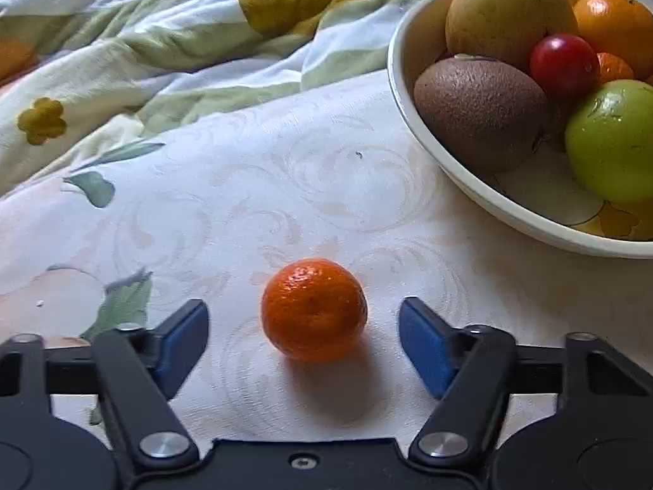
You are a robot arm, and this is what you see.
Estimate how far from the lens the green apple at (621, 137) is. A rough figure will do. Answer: The green apple at (621, 137) sits about 0.15 m away.
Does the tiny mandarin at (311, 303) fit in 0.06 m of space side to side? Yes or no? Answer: Yes
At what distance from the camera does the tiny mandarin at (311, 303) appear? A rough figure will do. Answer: Somewhere near 0.15 m.
